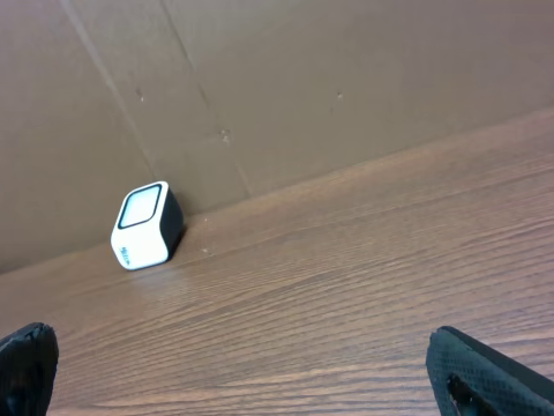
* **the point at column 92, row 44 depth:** 55.9 cm
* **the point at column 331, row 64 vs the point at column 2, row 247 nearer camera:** the point at column 331, row 64
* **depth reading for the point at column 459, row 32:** 51.3 cm
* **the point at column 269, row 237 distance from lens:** 51.1 cm
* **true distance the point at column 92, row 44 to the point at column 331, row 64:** 36.8 cm
